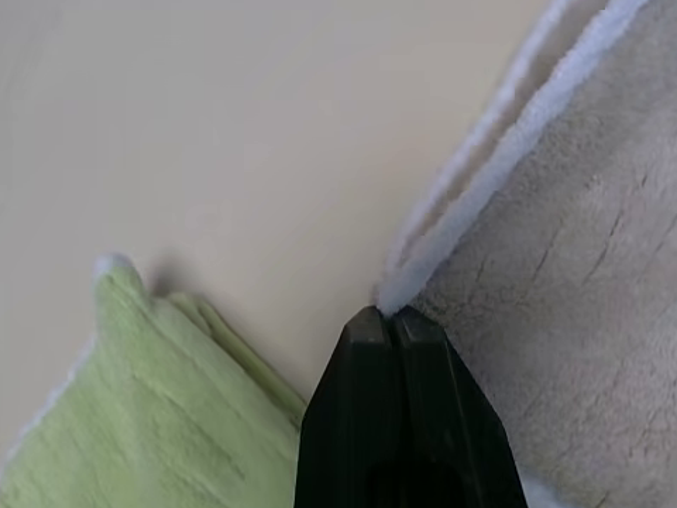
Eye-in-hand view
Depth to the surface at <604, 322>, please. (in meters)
0.163 meters
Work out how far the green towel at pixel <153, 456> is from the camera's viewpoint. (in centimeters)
18.6 centimeters
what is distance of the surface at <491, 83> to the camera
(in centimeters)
22.6 centimeters
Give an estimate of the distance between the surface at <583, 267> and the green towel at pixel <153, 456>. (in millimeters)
151 millimeters
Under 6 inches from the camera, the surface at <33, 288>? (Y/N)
N
